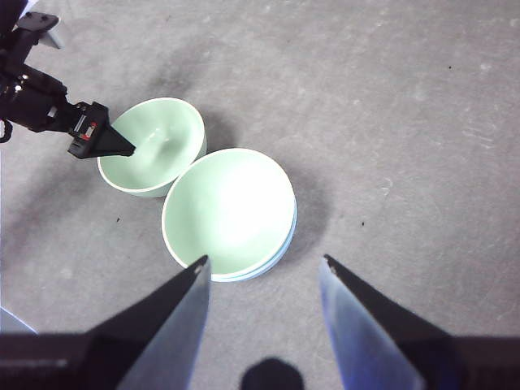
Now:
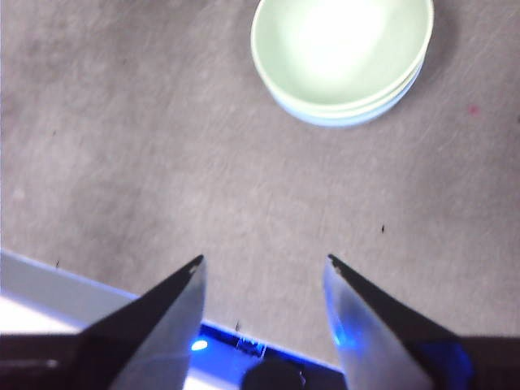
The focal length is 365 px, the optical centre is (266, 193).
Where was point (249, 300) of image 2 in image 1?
out of view
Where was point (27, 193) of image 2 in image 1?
[74, 274]
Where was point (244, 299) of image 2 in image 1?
out of view
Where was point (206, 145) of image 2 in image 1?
hidden
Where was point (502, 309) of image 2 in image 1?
out of view
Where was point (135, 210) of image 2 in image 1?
hidden
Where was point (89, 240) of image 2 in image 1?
hidden
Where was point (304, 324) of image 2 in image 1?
out of view
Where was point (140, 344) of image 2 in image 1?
on the gripper
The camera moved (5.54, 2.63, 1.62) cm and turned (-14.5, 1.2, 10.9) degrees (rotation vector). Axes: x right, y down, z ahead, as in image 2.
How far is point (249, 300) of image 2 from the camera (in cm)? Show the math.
In image 1: out of view, so can't triangulate
Depth by eye ≈ 34.7 cm
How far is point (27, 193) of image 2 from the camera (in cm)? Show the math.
In image 1: (74, 274)
Lens distortion: small
Without the rotation = (74, 274) rotated by (14.5, -1.2, -10.9) degrees = (81, 216)
Disparity in x = 81 - 27 = 54 px
Pixels from centre = 81 - 266 = -185 px
Depth = (focal length · move right - pixels from centre · move ahead) / disparity = (365 · 5.54 - (-185) · 1.62) / 54 = (2022.1 - (-299.7)) / 54 = 2321.8 / 54 = 43.0 cm
